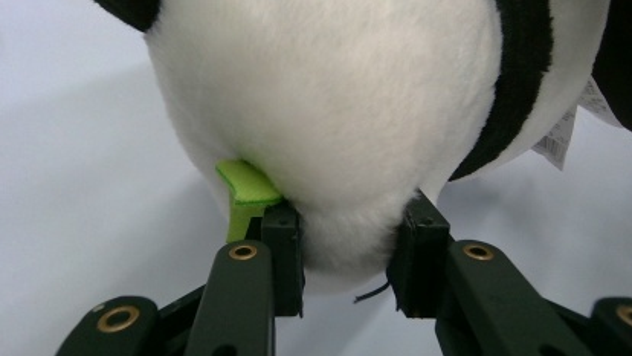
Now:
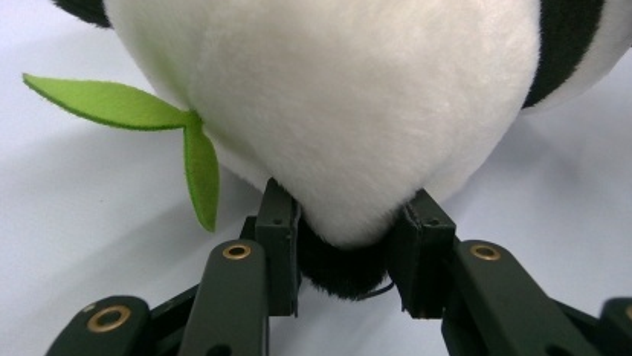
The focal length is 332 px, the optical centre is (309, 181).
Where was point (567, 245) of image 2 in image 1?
hidden
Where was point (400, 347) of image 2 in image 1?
out of view
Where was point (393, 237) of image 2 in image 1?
on the gripper
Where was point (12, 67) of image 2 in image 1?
out of view
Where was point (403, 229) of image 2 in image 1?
on the gripper
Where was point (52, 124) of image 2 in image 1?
out of view
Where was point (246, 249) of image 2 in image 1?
on the gripper
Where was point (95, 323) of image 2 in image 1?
on the gripper
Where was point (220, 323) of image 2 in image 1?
on the gripper
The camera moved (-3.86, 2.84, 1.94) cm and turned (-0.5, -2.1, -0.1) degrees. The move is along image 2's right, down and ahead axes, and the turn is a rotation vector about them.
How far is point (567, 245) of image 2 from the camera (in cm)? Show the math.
Same point in image 1: hidden, so can't triangulate
Depth by eye: about 17.6 cm
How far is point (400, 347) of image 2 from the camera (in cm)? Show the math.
Same point in image 1: out of view, so can't triangulate
Depth by eye: about 12.0 cm
